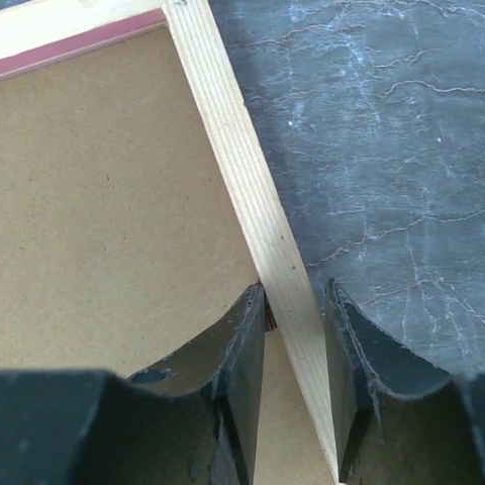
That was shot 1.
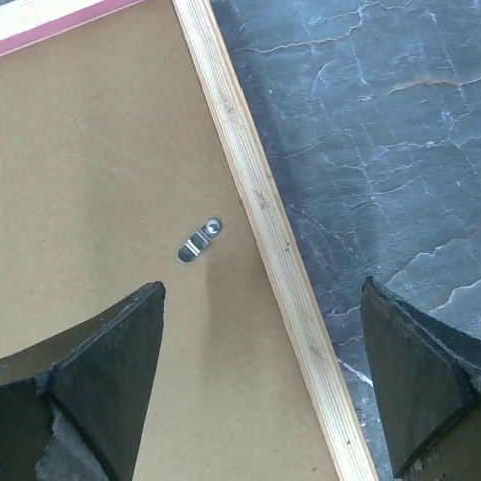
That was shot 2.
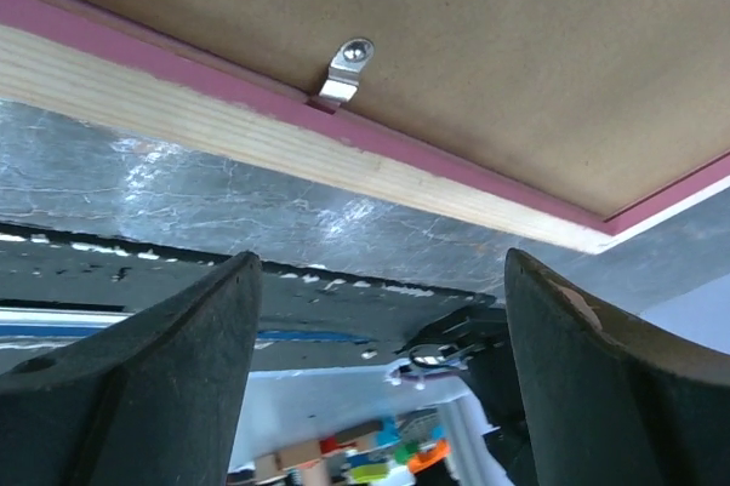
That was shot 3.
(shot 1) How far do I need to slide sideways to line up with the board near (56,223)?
left: 9 cm
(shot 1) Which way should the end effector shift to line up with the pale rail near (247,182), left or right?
left
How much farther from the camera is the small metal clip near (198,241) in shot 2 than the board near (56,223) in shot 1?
4 cm
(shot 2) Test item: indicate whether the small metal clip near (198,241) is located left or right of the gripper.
left
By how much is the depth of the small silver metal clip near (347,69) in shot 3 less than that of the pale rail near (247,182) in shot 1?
3 cm
